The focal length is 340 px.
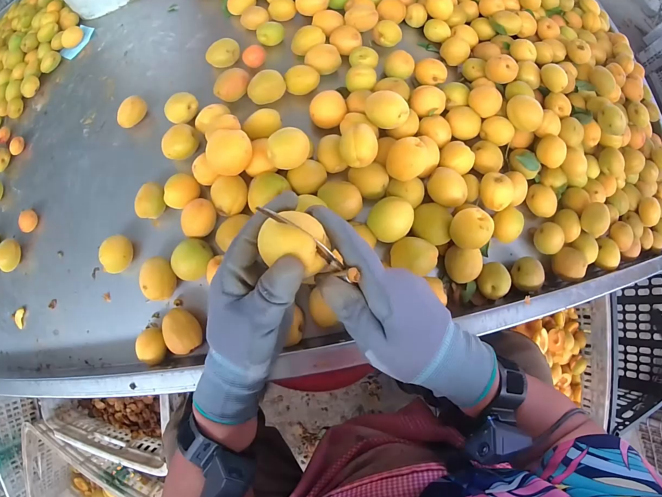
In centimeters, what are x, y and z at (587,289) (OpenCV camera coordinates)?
(33.7, 4.8, 34.4)

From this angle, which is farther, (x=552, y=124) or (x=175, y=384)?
(x=552, y=124)

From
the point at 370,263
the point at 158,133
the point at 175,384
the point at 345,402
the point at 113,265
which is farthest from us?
the point at 345,402

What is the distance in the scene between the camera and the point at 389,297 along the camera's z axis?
21.5 cm

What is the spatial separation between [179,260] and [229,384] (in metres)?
0.163

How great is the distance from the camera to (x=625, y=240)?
36.0 centimetres

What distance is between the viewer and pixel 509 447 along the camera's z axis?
19.7cm

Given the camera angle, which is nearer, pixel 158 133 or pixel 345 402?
pixel 158 133

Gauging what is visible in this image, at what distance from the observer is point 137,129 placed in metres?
0.391

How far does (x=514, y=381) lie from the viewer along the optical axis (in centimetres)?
22.9

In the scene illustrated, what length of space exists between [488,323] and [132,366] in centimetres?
42.6

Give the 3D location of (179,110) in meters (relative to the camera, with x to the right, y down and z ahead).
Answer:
(-0.194, -0.175, 0.367)

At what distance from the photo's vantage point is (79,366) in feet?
1.123

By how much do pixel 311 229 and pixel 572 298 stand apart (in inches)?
13.58

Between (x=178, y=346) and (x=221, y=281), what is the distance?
0.146 m

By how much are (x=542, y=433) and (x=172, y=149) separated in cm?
50.5

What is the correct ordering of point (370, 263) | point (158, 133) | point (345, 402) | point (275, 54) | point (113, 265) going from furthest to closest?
point (345, 402), point (275, 54), point (158, 133), point (113, 265), point (370, 263)

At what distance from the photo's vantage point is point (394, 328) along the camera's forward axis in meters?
0.211

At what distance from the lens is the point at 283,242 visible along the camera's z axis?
219 mm

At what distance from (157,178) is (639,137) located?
75.5 cm

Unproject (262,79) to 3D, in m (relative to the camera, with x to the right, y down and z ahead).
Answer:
(-0.087, -0.208, 0.370)

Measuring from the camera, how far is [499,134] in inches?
14.82

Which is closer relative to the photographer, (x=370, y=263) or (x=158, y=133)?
(x=370, y=263)
